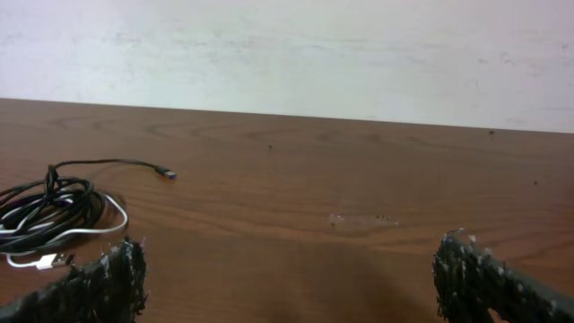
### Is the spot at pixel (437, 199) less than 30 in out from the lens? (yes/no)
Yes.

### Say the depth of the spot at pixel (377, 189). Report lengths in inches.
15.9 in or so.

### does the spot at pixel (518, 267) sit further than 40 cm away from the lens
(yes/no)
No.

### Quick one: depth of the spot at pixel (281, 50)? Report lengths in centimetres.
Looks like 54.7 cm.

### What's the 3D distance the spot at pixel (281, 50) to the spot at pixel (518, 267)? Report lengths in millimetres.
Around 473 mm, point to point.

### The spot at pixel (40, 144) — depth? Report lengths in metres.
0.489 m, roughly.

